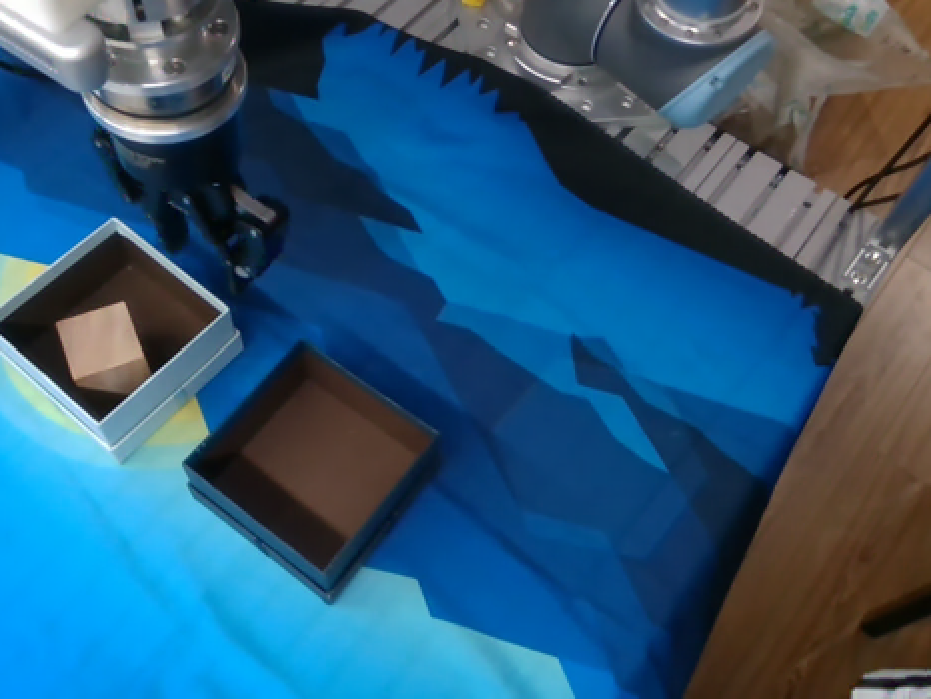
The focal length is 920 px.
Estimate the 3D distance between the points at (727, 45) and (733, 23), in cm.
2.0
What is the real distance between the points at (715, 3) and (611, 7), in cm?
12.5
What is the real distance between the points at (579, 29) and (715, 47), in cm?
14.9
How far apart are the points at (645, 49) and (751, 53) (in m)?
0.093
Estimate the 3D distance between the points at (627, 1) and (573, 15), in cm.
5.8
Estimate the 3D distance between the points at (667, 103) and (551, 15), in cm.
15.6
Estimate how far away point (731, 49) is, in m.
0.831
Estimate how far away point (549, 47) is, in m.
0.976
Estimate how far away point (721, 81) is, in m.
0.842
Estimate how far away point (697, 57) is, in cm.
83.6
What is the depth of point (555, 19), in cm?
94.2
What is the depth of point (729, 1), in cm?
78.6
